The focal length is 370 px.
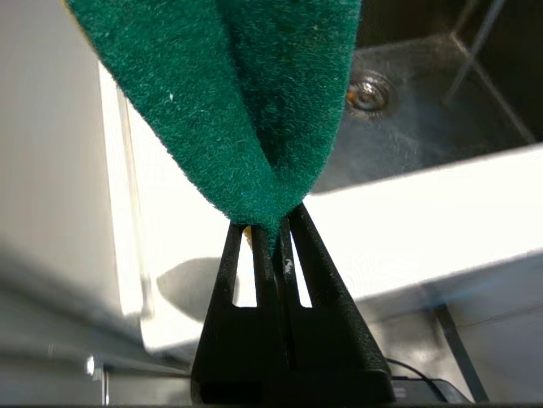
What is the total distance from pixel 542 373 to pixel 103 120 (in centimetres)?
97.4

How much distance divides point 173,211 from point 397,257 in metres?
0.215

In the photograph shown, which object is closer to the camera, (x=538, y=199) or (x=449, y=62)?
(x=538, y=199)

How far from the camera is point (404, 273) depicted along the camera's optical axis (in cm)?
33.6

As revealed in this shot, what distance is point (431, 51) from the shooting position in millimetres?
798

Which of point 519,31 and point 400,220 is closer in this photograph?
point 400,220

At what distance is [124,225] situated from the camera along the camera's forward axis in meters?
0.294

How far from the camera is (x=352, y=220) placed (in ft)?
1.216

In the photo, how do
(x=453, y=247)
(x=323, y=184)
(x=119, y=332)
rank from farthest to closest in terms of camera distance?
(x=323, y=184) → (x=453, y=247) → (x=119, y=332)

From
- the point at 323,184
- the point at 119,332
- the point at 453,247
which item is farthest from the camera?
the point at 323,184

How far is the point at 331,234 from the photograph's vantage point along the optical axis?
360mm

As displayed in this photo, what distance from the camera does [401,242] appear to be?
36.0cm

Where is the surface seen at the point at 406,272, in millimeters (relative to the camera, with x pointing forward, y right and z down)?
(335, 118, 61)

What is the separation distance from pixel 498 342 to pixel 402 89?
65.0 centimetres

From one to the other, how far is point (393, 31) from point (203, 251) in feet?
2.132

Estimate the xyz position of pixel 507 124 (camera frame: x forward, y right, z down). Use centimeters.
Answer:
(72.1, 43.2, -14.6)

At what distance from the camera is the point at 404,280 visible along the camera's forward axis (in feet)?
1.077

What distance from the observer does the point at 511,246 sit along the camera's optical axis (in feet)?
1.175

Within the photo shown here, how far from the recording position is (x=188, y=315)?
1.040ft

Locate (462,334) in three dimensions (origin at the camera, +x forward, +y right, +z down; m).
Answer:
(1.052, 0.522, 0.357)

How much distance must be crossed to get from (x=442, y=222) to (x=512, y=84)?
19.34 inches

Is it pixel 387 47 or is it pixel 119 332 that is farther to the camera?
pixel 387 47

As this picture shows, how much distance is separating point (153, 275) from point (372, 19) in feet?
2.121
